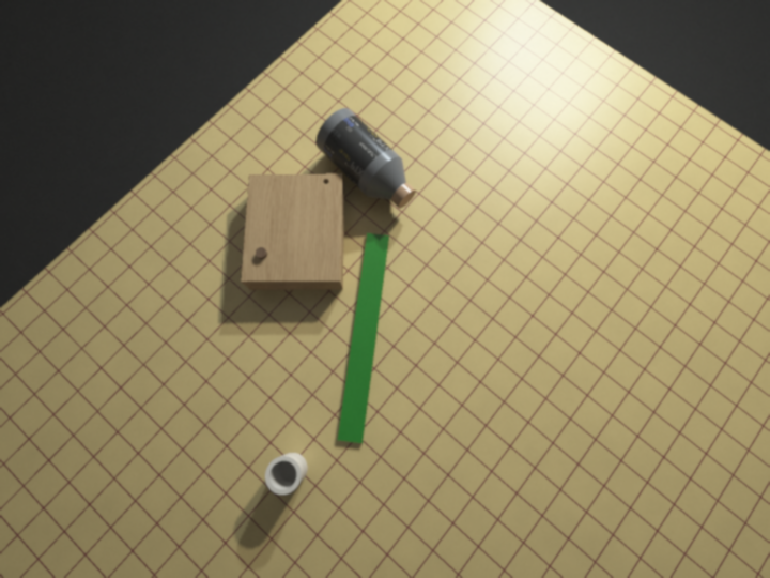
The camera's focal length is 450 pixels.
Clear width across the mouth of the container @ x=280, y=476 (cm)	2.8
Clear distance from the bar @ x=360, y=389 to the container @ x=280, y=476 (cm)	4.2
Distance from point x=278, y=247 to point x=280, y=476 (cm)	26.0
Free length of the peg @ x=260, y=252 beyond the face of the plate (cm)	0.7
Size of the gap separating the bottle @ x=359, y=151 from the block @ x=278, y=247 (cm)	0.5
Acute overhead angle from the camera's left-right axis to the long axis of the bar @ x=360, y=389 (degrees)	83
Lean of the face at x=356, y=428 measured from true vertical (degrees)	90
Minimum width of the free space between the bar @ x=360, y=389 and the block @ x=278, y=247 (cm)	2.0
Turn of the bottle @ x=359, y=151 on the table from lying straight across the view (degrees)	46
